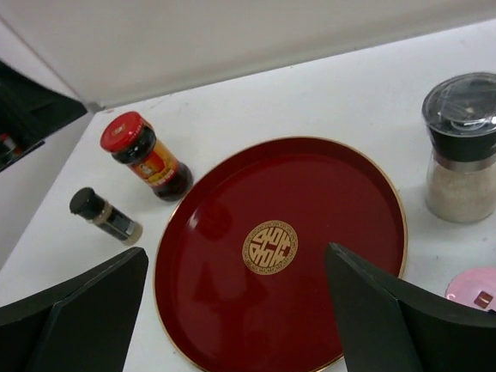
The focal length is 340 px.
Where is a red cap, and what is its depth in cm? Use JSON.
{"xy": [123, 131], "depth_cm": 43.1}
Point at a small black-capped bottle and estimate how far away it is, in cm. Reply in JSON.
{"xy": [91, 206], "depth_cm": 44.3}
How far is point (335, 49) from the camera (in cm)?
56.6
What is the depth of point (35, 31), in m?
0.71
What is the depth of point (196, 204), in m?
0.48
